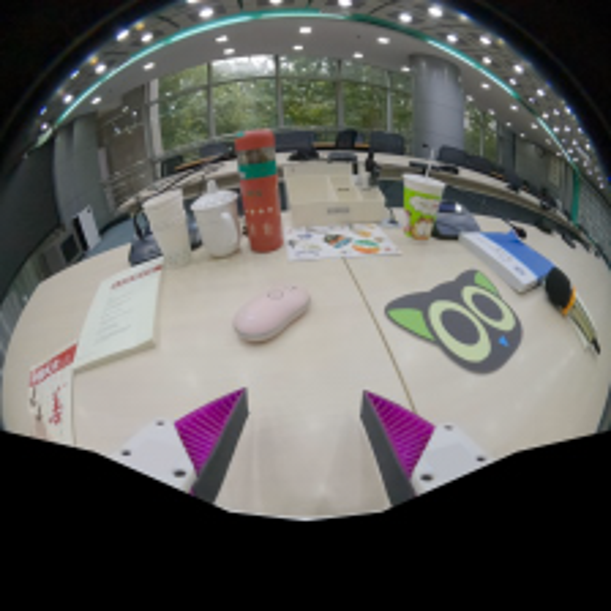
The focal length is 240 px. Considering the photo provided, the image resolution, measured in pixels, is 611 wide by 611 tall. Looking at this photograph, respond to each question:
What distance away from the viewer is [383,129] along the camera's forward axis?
4.125 meters

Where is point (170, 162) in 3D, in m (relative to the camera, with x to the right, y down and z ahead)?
(-2.620, -2.756, 3.419)

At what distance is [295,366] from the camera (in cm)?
24.3

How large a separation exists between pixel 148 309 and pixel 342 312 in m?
0.284

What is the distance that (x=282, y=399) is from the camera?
21.5 centimetres

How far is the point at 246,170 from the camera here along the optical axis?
1.084 ft

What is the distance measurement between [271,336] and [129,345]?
0.199 metres

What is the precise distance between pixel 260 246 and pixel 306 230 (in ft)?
0.406

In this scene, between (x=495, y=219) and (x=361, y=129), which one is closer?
(x=495, y=219)

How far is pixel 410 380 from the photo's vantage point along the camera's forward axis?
0.723 feet

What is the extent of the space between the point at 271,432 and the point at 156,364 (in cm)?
16.7

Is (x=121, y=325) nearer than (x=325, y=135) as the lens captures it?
Yes

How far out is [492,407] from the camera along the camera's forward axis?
0.579 feet

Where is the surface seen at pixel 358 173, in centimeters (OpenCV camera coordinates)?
(13.1, -32.6, 51.7)

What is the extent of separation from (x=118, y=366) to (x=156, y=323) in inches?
3.52

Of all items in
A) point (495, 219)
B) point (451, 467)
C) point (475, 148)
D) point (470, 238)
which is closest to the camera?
point (451, 467)

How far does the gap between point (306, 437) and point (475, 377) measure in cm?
19.6

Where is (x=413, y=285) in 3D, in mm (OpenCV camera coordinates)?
(164, -30, 340)

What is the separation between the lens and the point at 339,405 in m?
0.208

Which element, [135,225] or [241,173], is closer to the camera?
[241,173]

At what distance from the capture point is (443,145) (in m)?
2.464

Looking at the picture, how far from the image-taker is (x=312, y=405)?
209 mm

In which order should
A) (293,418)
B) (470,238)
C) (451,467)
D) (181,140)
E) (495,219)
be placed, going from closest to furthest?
(451,467) < (293,418) < (470,238) < (495,219) < (181,140)
